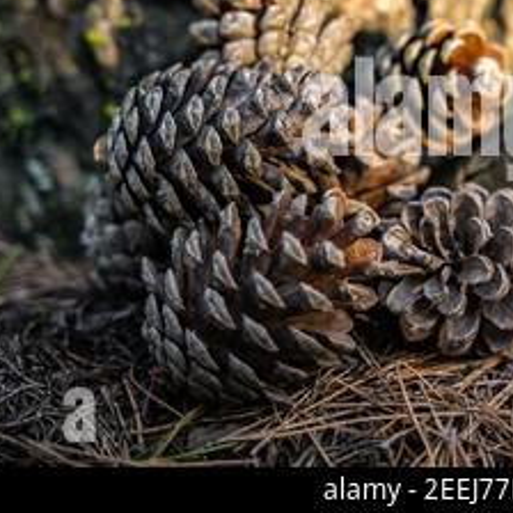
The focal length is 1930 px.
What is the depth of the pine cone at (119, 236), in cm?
66.2
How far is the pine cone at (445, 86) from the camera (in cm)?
66.3
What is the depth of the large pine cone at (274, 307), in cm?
61.3
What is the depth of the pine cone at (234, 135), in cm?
62.6
